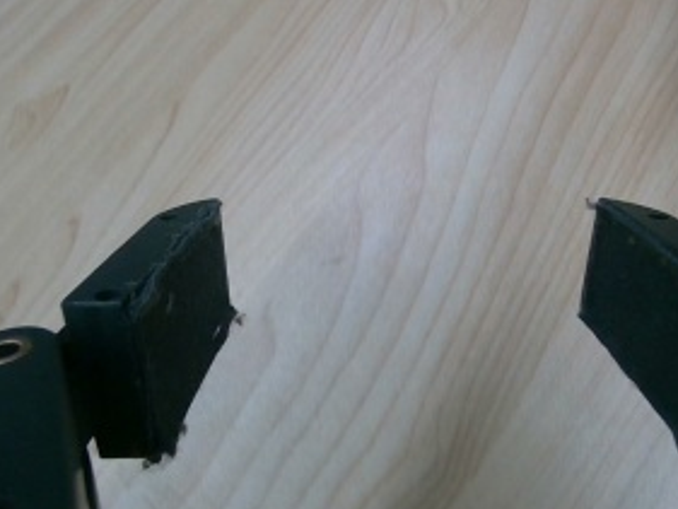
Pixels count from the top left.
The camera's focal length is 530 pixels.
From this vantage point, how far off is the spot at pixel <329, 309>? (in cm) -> 18 centimetres.
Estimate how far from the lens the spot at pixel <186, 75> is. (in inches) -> 10 inches.
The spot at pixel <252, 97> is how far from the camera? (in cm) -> 23 centimetres.
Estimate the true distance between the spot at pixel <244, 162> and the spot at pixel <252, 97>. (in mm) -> 34 millimetres.
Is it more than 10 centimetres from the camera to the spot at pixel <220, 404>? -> Yes.
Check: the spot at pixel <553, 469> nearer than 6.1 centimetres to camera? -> No.
